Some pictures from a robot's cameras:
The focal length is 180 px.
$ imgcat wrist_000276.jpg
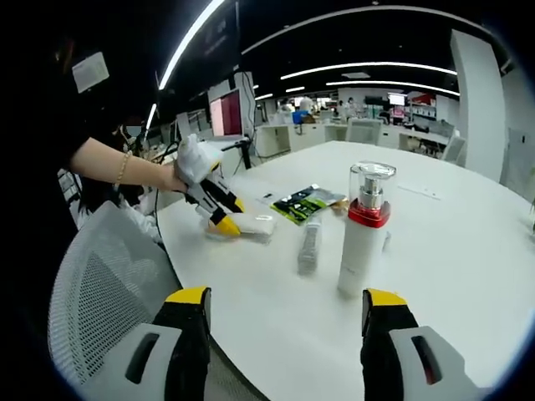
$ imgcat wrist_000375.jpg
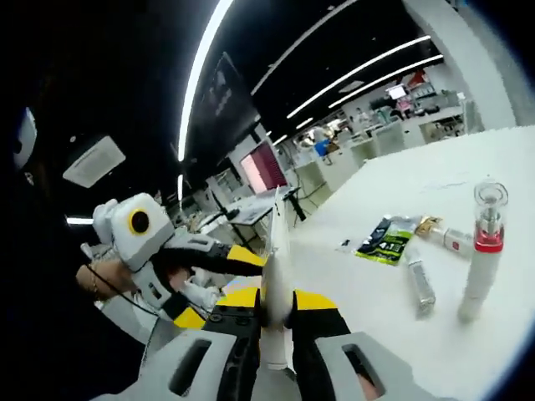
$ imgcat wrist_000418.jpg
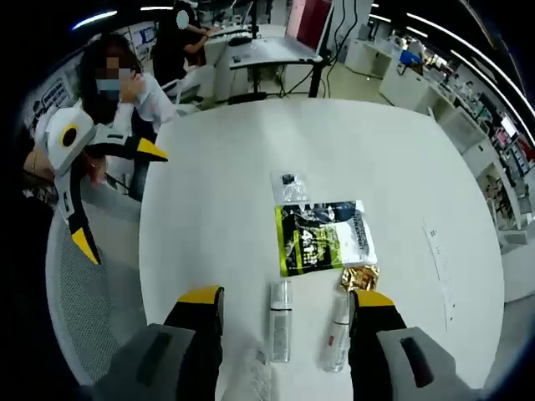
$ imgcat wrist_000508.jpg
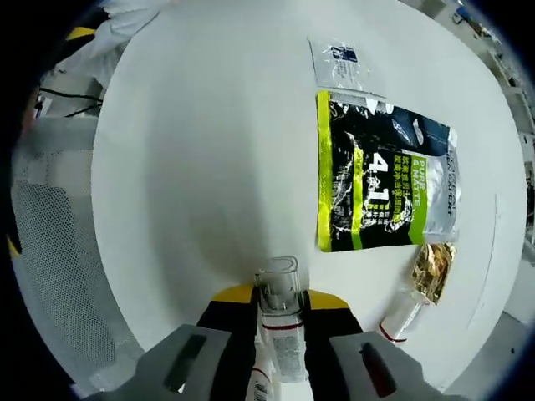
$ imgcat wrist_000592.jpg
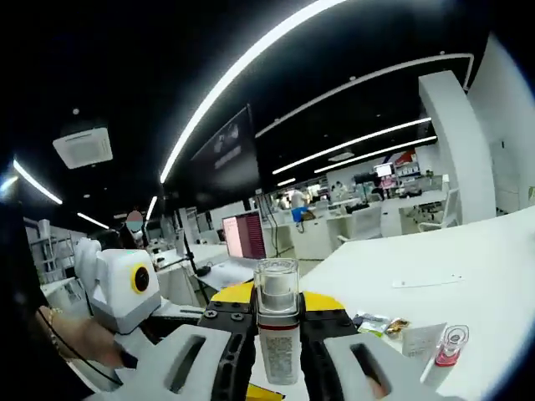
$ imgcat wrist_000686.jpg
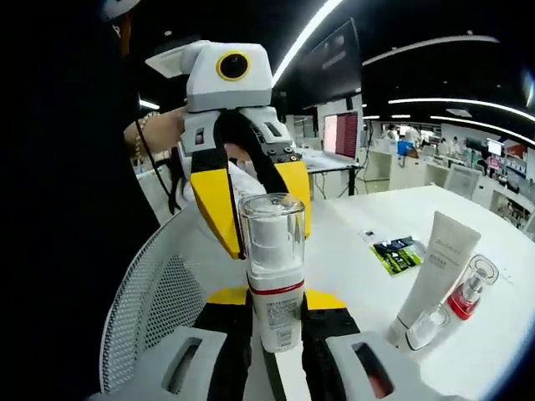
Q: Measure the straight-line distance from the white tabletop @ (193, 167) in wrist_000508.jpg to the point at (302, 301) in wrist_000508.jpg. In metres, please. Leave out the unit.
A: 0.121
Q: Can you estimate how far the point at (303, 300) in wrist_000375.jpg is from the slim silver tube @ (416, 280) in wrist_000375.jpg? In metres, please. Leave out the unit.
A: 0.217
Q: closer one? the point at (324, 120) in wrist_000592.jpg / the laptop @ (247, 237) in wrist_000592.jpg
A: laptop @ (247, 237) in wrist_000592.jpg
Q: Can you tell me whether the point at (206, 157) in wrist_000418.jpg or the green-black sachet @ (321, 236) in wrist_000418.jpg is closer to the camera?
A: green-black sachet @ (321, 236) in wrist_000418.jpg
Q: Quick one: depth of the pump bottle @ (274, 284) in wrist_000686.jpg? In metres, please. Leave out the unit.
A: 0.075
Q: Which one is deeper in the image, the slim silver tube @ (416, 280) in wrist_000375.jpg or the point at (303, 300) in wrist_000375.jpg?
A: slim silver tube @ (416, 280) in wrist_000375.jpg
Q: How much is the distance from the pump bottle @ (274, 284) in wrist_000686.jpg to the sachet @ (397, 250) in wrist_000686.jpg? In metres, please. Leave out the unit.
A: 0.402
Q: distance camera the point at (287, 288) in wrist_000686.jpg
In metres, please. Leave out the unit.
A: 0.077
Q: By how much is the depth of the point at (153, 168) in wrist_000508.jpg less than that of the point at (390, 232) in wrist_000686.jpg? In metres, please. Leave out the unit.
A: 0.311
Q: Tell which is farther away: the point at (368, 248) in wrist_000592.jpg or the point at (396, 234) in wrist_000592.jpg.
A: point at (396, 234) in wrist_000592.jpg
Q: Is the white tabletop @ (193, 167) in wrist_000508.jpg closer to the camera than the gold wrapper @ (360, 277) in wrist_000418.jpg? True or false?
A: true
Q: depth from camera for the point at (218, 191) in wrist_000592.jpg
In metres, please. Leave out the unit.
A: 0.807
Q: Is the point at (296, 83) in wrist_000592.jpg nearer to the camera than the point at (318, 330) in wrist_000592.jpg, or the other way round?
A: point at (318, 330) in wrist_000592.jpg
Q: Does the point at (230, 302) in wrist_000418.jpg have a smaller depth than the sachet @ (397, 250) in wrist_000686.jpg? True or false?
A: true
